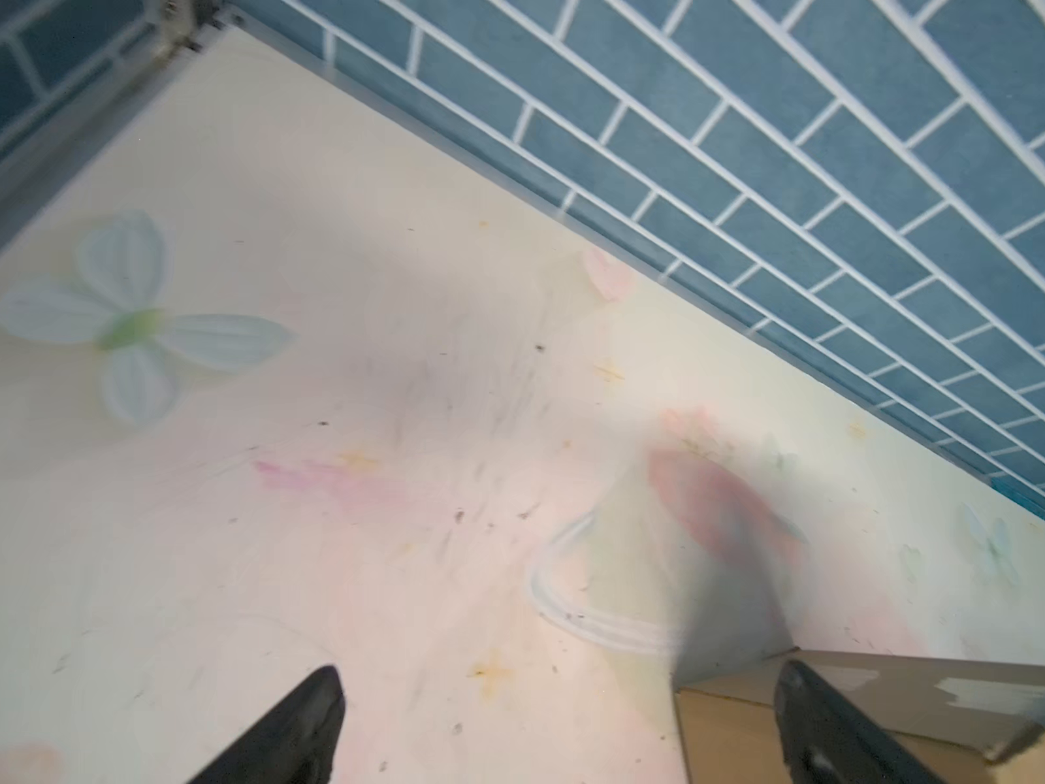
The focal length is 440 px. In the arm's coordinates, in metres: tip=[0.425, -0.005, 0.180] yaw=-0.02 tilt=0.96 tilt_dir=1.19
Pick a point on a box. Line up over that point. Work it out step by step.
Box: pixel (988, 722)
Spot straight below the gripper: (405, 656)
Gap right in the image ≈ 0.199 m
Gap up in the image ≈ -0.022 m
Image right, in the arm's axes = (cos(yaw), sin(yaw)) = (cos(-0.02), sin(-0.02)) = (1.000, -0.020)
Image up, in the arm's axes = (-sin(yaw), cos(yaw)) = (0.020, 1.000)
Move = gap right × image right + gap up × image up = 0.199 × (1.000, -0.020) + (-0.022) × (0.020, 1.000) = (0.199, -0.026) m
Target = tip + move = (0.425, -0.005) + (0.199, -0.026) = (0.624, -0.031) m
Length of the move = √(0.199² + (-0.026)²) = 0.201 m
Lined up to begin with (within 0.02 m)? 0.201 ≥ 0.02, so no
